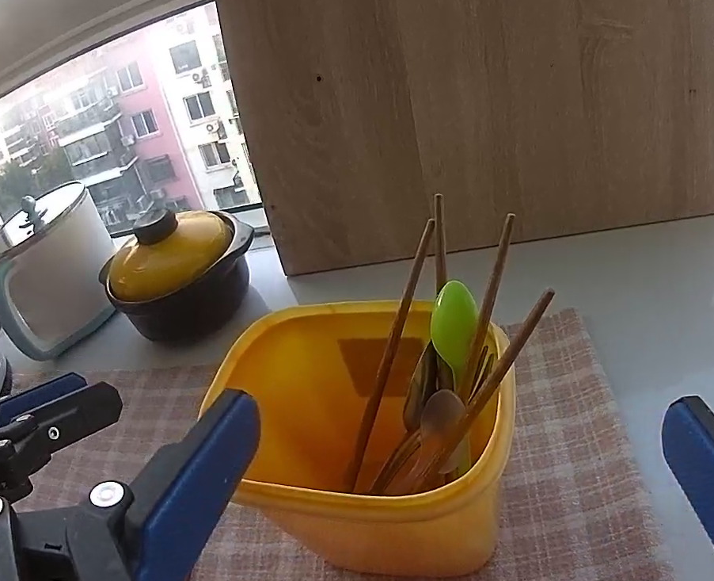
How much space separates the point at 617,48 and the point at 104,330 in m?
0.664

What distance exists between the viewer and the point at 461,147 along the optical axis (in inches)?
17.83

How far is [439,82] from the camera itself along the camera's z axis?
42.1 cm

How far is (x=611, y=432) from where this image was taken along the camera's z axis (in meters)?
0.295

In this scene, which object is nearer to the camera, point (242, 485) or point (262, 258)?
point (242, 485)

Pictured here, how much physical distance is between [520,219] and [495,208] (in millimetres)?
31

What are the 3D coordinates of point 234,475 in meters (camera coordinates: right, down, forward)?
(-0.029, 0.042, 0.104)

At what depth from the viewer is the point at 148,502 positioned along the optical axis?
3.02 inches

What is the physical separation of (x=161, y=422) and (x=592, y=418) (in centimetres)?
37.0

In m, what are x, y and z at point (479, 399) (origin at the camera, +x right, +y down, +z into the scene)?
(0.050, 0.046, 0.197)

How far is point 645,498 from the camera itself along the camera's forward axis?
9.83 inches

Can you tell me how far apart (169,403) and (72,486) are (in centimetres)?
13.5

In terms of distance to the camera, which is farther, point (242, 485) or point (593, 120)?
point (593, 120)

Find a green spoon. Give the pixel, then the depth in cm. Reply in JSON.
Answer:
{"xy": [453, 319], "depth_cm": 23.0}

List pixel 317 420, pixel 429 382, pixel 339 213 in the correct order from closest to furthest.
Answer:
pixel 429 382 → pixel 317 420 → pixel 339 213

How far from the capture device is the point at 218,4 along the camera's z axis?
0.404 m

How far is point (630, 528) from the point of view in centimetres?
24.0

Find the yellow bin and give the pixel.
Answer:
(373,461)

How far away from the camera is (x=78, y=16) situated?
442 millimetres
